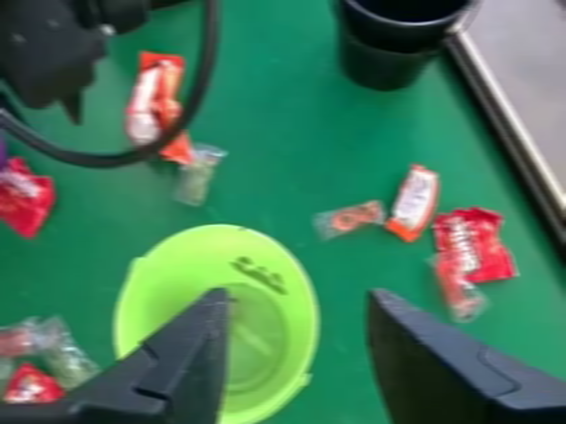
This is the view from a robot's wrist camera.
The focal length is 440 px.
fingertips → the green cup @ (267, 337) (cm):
32.0
